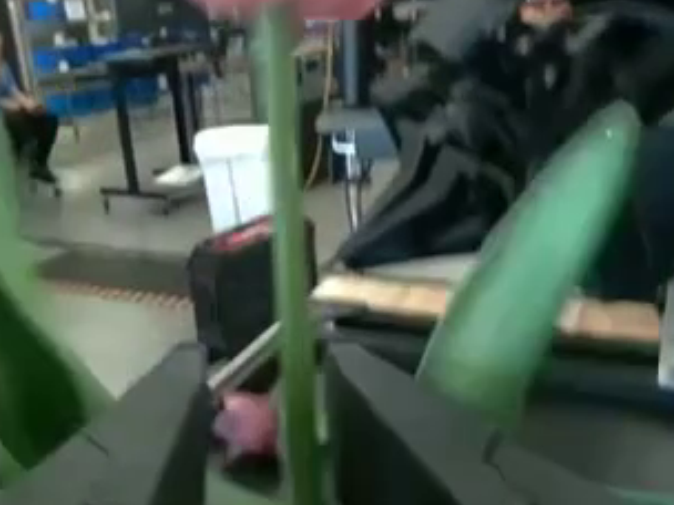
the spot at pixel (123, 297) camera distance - 2.888 metres
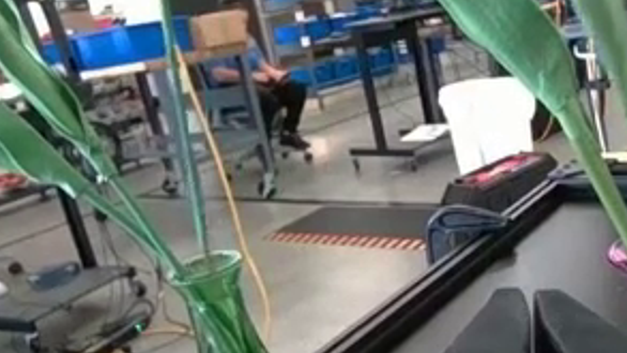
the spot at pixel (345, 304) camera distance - 2.576 metres
